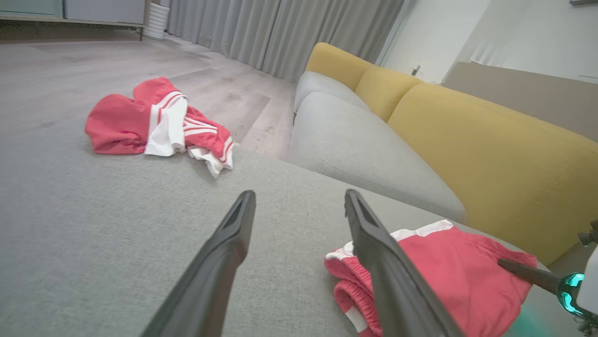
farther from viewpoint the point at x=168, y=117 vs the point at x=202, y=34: the point at x=202, y=34
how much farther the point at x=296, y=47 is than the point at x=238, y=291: 121.9 inches
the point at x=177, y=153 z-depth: 13.3 inches
